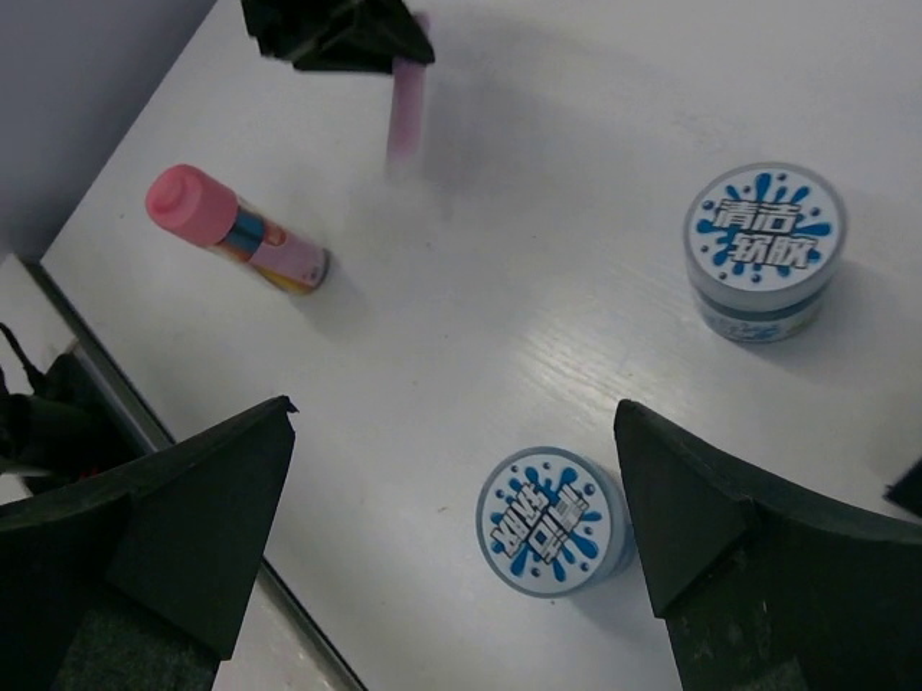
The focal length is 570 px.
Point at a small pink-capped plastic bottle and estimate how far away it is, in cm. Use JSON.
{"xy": [190, 205], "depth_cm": 32.3}
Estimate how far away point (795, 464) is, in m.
0.270
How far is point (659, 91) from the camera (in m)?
0.354
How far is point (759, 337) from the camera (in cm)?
28.0
